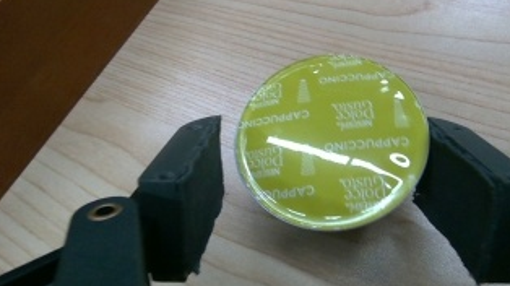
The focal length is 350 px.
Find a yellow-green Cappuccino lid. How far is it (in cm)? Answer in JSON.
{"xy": [332, 148], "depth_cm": 8.1}
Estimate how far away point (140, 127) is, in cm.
14.9
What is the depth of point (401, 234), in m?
0.118
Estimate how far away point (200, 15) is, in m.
0.173
